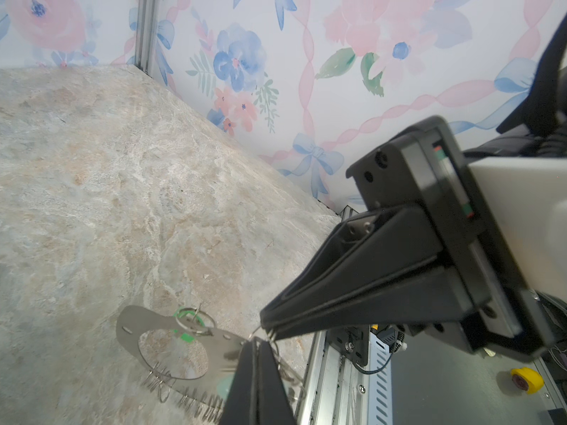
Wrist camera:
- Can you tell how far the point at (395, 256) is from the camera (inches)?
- ~4.1 inches
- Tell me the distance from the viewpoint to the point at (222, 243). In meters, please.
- ~0.389 meters
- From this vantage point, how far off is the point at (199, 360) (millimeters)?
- ~264 millimeters
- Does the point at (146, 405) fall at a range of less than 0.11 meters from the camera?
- no
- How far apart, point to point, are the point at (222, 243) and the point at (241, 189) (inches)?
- ~6.0 inches
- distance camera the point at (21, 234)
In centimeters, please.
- ~24.8 centimeters
